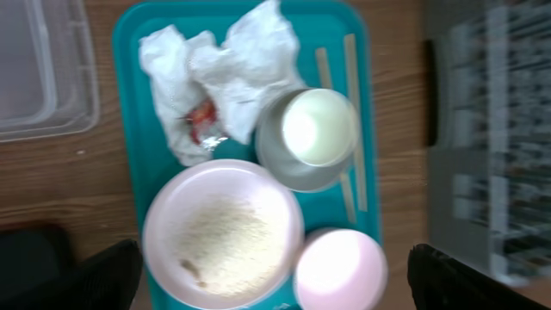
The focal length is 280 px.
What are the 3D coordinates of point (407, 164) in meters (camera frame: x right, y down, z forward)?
(0.194, 0.012, 0.414)

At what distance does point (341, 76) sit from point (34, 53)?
353 mm

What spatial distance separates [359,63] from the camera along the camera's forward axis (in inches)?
14.66

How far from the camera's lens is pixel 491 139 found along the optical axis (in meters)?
0.32

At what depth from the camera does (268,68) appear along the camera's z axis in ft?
1.11

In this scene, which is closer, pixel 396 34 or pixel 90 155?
pixel 90 155

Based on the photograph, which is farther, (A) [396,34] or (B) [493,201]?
(A) [396,34]

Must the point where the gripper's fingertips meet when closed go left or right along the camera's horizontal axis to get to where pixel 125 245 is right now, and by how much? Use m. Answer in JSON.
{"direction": "left", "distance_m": 0.046}

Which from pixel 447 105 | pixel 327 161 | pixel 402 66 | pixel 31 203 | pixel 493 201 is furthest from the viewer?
pixel 402 66

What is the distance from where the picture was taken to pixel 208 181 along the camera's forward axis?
335 millimetres

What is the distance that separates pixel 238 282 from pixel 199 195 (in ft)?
0.40

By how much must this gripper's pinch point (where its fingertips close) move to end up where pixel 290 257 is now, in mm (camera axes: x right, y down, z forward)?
(18, 98, 268)

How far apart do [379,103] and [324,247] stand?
0.701 feet

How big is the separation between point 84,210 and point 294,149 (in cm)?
25.2

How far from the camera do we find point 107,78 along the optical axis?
12.38 inches

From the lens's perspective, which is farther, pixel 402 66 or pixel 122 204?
pixel 402 66

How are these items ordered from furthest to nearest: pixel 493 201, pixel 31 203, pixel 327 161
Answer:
pixel 493 201, pixel 31 203, pixel 327 161

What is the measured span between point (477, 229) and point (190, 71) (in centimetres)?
40.0

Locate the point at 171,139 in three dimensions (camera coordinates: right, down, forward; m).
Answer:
(-0.124, -0.019, 0.328)

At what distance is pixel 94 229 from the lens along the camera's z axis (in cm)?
32.1

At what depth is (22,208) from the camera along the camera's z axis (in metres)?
0.30

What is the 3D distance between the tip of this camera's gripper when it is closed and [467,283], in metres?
0.06

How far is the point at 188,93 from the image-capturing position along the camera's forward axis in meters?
0.32

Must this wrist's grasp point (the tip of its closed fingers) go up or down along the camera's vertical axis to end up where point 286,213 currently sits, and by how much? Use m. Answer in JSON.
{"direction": "down", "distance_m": 0.040}

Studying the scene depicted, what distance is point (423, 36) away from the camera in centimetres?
40.5

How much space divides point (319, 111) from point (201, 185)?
6.43 inches

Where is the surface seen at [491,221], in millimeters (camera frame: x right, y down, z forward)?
(257, 79, 333)
